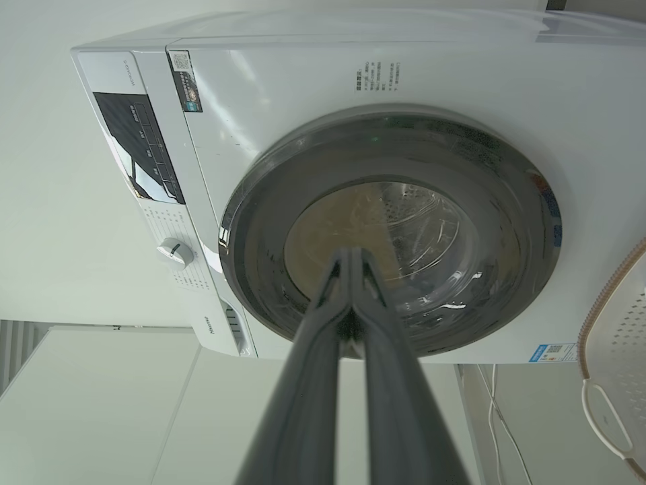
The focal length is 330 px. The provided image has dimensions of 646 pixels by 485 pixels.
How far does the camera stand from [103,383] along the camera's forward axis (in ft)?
4.502

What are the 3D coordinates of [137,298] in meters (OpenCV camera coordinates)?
(-0.807, 0.241, 1.510)

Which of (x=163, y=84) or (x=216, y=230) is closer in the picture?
(x=163, y=84)

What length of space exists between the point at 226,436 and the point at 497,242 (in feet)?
3.688

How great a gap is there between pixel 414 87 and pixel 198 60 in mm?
238

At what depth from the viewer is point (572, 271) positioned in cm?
51.0

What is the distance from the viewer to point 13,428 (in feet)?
4.040

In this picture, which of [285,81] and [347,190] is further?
[347,190]

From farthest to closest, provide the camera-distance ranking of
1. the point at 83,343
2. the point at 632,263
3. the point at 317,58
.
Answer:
the point at 83,343
the point at 632,263
the point at 317,58

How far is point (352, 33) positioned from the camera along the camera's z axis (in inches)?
15.05

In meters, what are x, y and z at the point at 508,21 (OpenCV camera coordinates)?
(0.272, -0.325, 0.461)

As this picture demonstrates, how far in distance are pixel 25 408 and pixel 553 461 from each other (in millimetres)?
1791

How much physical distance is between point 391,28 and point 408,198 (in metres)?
0.225

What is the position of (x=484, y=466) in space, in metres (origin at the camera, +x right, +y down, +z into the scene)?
(0.580, 0.806, 1.151)

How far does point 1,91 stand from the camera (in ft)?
3.163

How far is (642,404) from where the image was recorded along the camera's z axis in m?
0.450

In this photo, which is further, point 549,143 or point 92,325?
point 92,325

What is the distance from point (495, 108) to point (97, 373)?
1.687 meters

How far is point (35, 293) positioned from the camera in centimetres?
154.2

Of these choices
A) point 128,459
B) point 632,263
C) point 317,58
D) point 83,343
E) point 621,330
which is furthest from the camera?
point 83,343

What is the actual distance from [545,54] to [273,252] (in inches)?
16.40

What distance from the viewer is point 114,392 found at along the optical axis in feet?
4.381

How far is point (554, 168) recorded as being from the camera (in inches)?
15.88
